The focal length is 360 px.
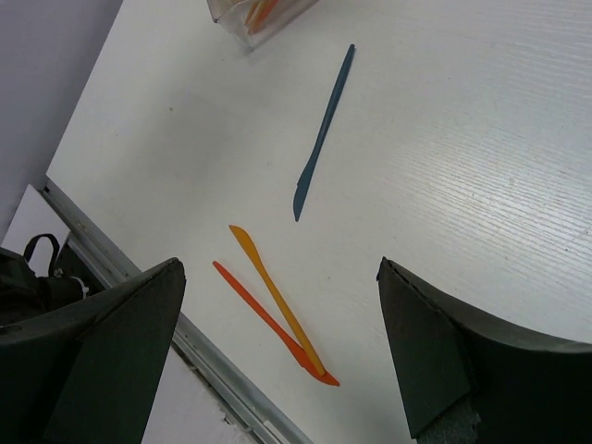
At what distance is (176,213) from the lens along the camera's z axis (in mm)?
464

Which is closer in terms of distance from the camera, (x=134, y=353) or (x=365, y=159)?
(x=134, y=353)

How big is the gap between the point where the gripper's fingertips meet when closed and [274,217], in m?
0.239

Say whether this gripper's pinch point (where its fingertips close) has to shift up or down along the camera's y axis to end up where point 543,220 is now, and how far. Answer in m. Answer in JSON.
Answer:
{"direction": "up", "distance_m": 0.022}

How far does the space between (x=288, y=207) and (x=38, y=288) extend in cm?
32.7

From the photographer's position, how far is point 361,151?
349 millimetres

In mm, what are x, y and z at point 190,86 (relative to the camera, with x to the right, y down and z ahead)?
(-145, -192, 491)

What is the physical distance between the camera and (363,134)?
35.0cm

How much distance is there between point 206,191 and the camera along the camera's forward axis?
0.442 metres

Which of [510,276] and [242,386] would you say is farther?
[242,386]

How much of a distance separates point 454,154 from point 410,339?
23.9 cm

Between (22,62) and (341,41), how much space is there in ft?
1.773

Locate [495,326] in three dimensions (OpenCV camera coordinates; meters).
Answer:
(0.045, 0.022, 0.082)

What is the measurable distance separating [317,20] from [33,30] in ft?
1.600

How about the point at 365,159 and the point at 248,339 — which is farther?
the point at 248,339

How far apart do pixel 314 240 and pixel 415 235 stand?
9.8cm

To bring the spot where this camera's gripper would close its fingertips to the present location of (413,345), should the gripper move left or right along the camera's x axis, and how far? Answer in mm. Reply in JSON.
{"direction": "right", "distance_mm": 41}

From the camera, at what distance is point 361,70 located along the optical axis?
0.363 m

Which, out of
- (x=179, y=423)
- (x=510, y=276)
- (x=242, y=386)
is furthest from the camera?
(x=179, y=423)

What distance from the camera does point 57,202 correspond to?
63.3cm

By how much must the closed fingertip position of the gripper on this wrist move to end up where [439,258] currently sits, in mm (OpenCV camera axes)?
(124, 9, 148)

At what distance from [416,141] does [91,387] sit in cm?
30.8

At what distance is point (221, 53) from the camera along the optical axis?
471 mm

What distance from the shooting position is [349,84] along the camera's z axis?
1.206 ft

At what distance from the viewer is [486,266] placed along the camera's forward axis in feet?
0.917

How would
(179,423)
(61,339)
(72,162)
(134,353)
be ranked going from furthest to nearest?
(72,162), (179,423), (134,353), (61,339)

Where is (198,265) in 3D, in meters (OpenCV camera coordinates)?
(-0.116, 0.044, 0.430)
